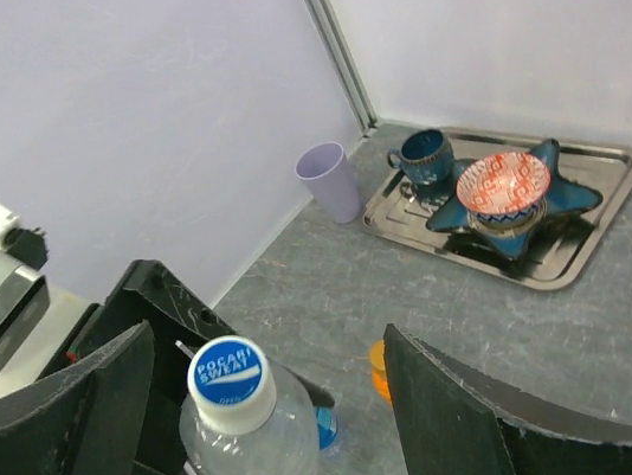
<question>Between the lilac cup @ column 330, row 180 and the metal tray @ column 597, row 174, how far is it? Answer in a sentence.</question>
<answer>It's about 37.6 centimeters.</answer>
<question>Check the length of the lilac cup. Answer in a sentence.</question>
<answer>I'd put the lilac cup at 14.0 centimeters.</answer>
<question>Give me the width of the lilac cup, please. Tell me briefly.</question>
<answer>Around 7.9 centimeters, I'd say.</answer>
<question>Checking: how far is the lilac cup from my camera right now? Tell me briefly.</question>
<answer>74.6 centimeters from the camera.</answer>
